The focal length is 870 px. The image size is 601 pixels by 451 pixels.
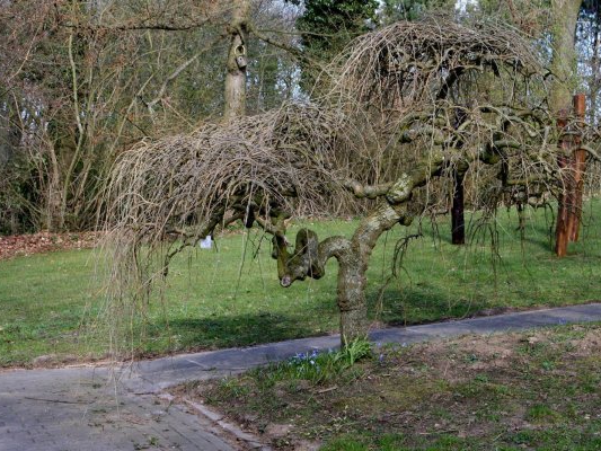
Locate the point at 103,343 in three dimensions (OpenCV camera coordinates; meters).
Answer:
(-2.39, 1.43, 10.46)

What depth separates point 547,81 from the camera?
861 cm

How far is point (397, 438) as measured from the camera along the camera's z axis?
6473mm

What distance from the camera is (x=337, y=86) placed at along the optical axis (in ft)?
25.7

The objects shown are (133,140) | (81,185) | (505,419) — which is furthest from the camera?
(81,185)

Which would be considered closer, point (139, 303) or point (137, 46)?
point (139, 303)

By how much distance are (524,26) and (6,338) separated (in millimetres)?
9202

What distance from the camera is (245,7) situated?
899 inches

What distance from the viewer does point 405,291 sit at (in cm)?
1428

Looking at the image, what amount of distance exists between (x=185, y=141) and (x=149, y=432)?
8.43ft

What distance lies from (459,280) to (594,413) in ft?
27.6

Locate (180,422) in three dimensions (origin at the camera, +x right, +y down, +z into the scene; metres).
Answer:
(-1.09, 1.79, 7.88)

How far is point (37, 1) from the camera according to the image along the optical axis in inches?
866

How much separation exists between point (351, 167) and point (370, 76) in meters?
0.89

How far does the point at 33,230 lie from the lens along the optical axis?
28.5m

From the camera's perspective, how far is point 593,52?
3331 cm

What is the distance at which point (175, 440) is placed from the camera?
7336 mm

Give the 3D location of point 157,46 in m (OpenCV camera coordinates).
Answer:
(-4.41, -5.51, 26.62)

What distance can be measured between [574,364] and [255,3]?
71.5 feet

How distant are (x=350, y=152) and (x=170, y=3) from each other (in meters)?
16.0

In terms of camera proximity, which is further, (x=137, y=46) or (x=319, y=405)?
(x=137, y=46)

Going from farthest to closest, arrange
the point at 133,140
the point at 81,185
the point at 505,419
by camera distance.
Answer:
the point at 81,185 > the point at 133,140 > the point at 505,419

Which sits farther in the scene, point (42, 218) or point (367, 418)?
point (42, 218)
